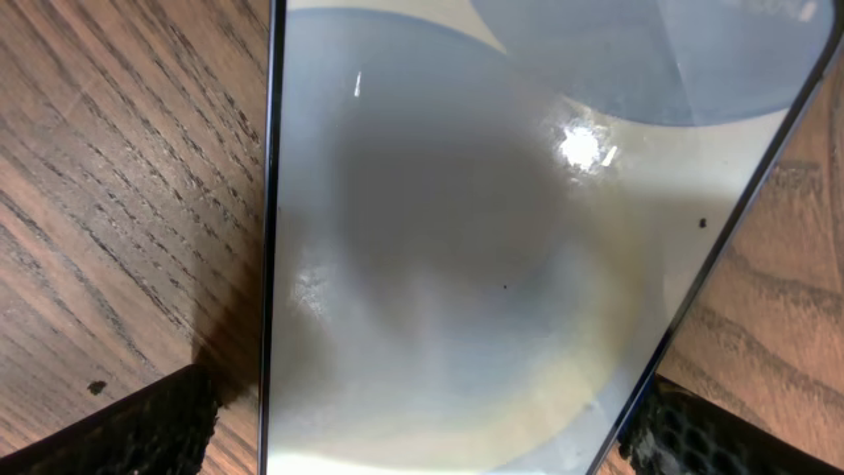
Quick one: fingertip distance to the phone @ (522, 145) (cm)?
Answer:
6
